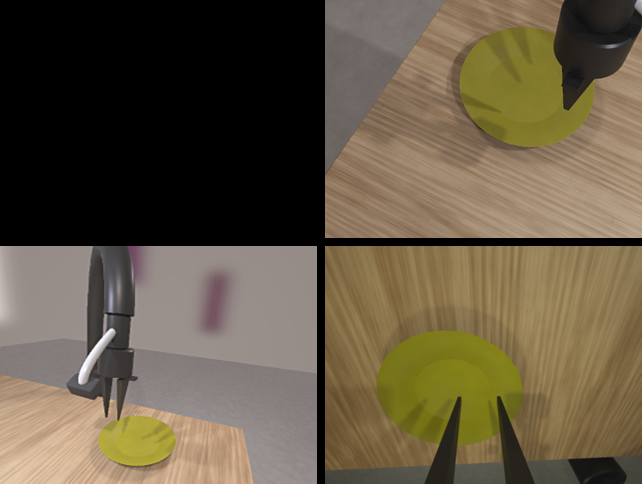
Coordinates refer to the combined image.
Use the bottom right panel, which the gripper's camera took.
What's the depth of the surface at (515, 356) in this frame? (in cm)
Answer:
About 20.3 cm from the camera.
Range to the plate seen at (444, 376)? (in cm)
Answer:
20.8 cm or so.
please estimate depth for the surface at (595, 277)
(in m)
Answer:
The camera is 0.164 m from the surface at (595, 277).
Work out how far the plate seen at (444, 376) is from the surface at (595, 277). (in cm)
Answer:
About 20.4 cm.
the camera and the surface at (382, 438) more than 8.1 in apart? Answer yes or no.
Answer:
Yes.
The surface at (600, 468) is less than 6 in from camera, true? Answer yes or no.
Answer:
No.
